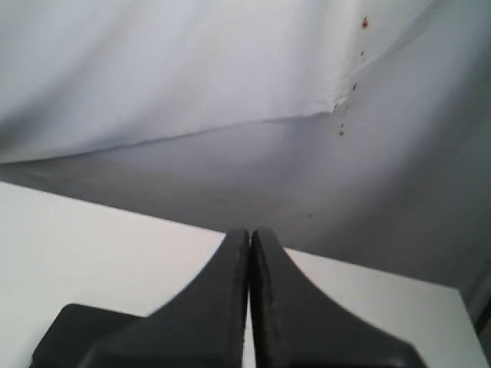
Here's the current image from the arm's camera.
1. What is the fingertip distance to the case at pixel [70, 333]? (in millimetres)
~416 mm
